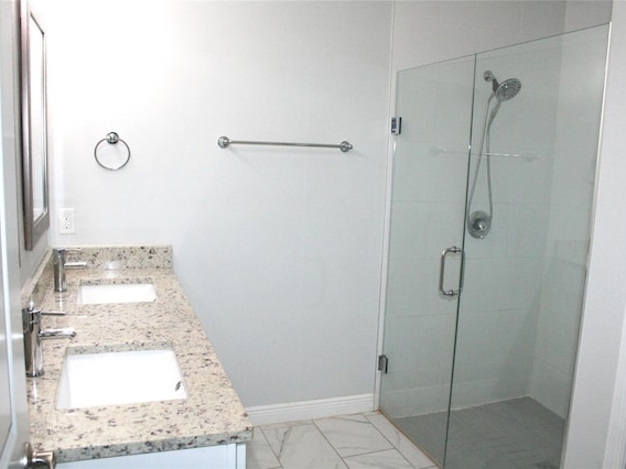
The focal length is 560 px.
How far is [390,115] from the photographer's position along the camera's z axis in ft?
9.78

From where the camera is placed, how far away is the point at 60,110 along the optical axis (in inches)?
96.0

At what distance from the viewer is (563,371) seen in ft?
7.15

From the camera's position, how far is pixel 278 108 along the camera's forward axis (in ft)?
9.16

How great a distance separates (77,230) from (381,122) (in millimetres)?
1595

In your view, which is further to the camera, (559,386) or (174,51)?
(174,51)

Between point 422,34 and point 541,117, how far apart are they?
0.94m

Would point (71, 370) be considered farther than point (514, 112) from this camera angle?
No

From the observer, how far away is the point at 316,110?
113 inches

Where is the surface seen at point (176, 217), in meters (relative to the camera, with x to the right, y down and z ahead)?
(-0.65, -0.08, 2.69)

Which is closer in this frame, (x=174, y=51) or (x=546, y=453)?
(x=546, y=453)

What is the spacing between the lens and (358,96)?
292 centimetres

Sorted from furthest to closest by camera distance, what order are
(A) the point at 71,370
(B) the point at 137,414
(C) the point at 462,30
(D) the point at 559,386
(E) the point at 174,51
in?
(C) the point at 462,30
(E) the point at 174,51
(D) the point at 559,386
(A) the point at 71,370
(B) the point at 137,414

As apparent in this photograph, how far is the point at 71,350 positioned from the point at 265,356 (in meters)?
1.48

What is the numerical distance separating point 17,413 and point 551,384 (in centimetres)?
202

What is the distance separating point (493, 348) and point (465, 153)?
35.9 inches

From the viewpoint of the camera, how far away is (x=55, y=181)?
97.1 inches

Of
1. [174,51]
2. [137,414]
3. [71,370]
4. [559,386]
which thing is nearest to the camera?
[137,414]

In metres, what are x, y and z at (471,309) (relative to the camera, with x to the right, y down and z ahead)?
(0.74, 0.35, 2.62)

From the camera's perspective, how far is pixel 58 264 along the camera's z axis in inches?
85.7

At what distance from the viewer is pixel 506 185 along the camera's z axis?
8.08ft

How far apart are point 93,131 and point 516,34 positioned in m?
2.34

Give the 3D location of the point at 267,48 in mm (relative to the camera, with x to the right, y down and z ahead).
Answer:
(-222, -902, 2736)
